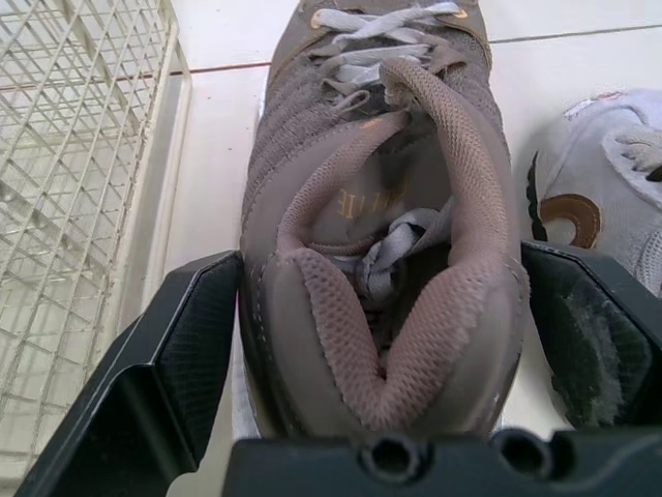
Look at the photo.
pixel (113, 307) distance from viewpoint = 16.6 cm
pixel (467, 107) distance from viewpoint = 8.3 cm
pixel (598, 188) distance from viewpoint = 14.4 cm
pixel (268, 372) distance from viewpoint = 7.2 cm
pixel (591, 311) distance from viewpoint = 6.8 cm
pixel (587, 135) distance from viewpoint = 16.5 cm
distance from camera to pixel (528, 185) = 19.4 cm
